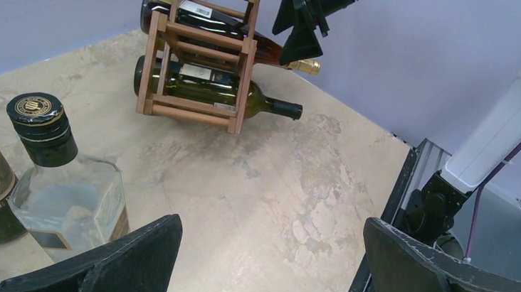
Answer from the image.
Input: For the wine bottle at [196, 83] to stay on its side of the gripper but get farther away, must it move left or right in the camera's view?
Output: Left.
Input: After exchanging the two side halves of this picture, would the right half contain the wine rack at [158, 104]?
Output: Yes.
